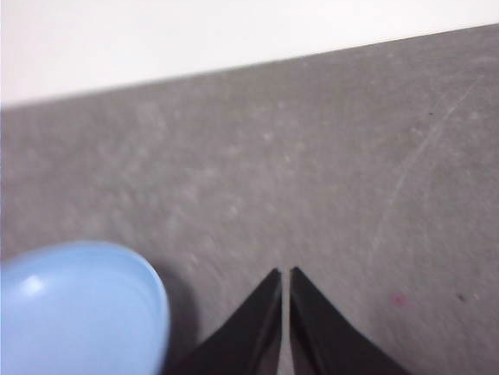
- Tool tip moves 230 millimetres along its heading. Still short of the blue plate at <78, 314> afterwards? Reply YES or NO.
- NO
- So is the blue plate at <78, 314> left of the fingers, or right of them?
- Left
